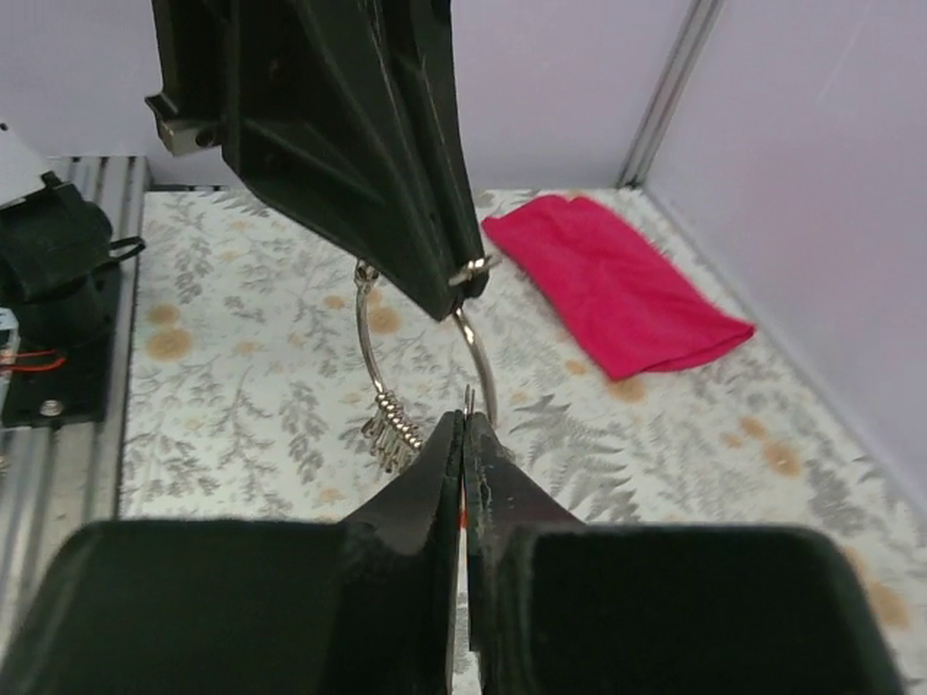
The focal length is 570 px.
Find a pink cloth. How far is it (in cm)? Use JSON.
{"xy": [629, 307], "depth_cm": 66.5}
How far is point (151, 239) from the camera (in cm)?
61.0
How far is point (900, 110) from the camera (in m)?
0.560
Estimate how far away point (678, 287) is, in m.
0.706
